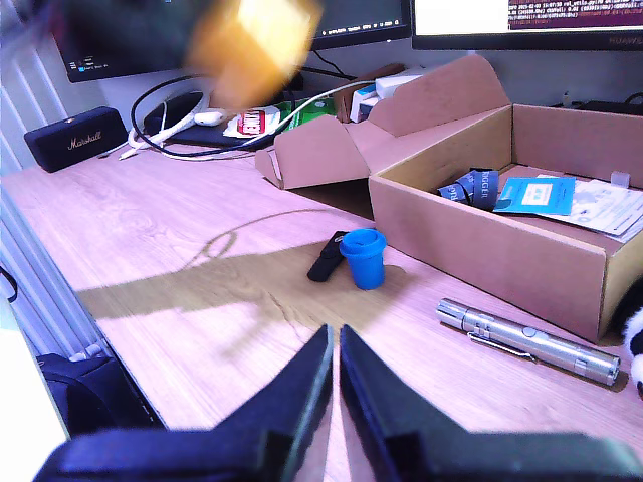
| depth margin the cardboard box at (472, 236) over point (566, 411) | 75 millimetres. |
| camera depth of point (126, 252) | 523 millimetres. |
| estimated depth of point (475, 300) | 339 millimetres. |
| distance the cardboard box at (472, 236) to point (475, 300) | 50 millimetres. |
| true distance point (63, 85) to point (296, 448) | 1078 millimetres. |
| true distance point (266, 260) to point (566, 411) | 283 millimetres. |
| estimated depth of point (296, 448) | 74 millimetres. |
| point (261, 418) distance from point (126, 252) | 493 millimetres. |
